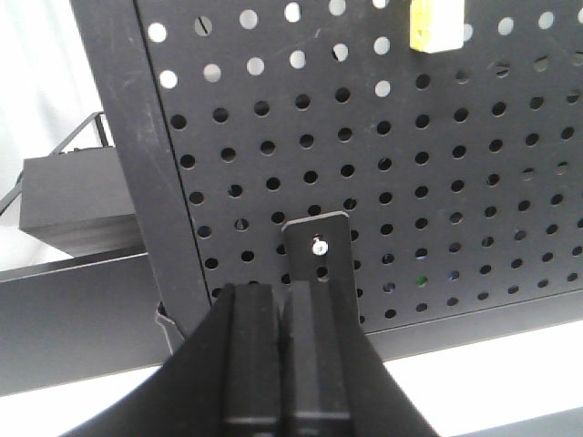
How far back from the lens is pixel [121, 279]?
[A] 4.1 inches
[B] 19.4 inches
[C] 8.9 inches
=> [C]
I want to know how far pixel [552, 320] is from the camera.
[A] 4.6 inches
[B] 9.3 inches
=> [B]
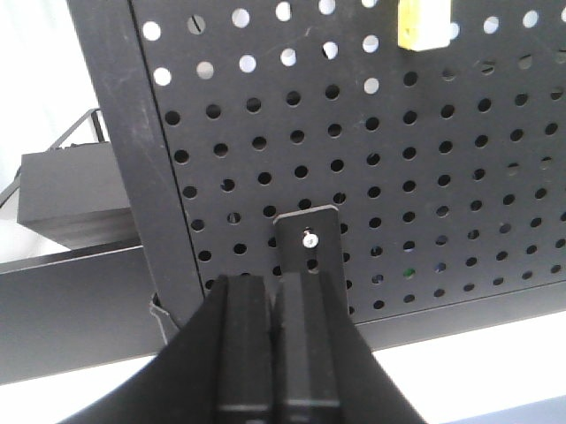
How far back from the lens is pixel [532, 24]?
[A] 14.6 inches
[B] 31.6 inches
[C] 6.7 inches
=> [C]
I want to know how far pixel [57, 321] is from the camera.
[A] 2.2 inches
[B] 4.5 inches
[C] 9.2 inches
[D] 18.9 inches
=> [C]
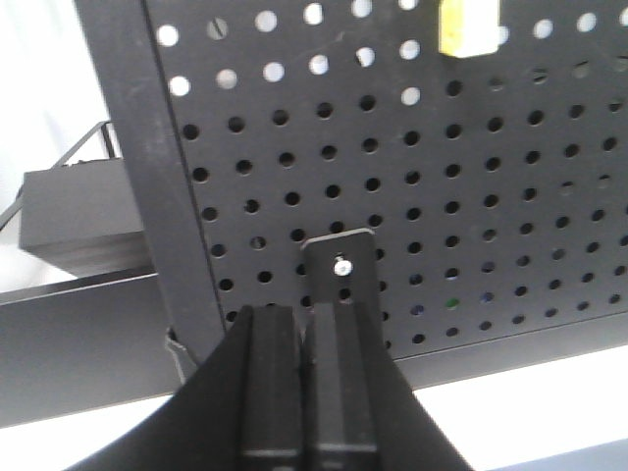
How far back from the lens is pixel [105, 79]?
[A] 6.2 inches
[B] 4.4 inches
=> [A]
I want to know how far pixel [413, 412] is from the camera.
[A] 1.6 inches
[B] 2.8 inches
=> [B]
